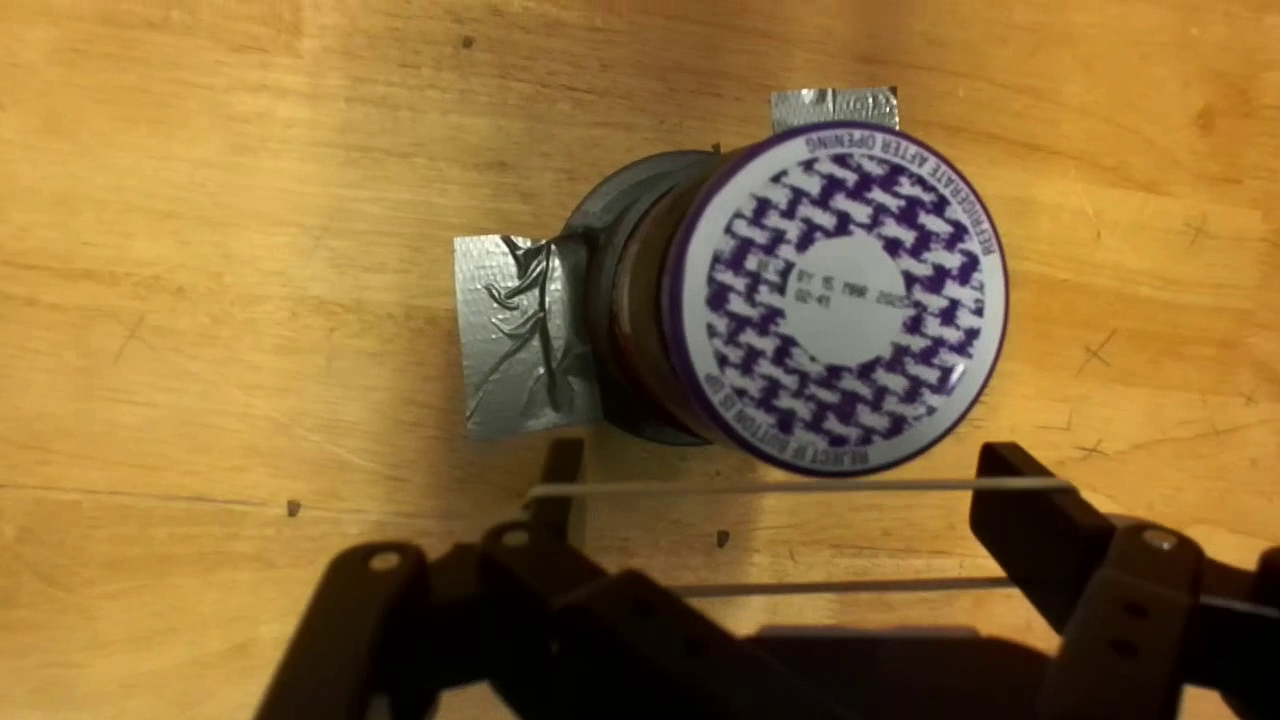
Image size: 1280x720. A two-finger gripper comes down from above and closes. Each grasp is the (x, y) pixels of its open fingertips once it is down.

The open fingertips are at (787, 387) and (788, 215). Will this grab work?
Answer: No

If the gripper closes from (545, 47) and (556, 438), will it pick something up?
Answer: No

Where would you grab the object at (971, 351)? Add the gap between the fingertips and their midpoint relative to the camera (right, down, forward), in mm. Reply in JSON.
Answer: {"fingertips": [[776, 492], [803, 102]], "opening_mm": 87, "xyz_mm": [32, -14, 163]}

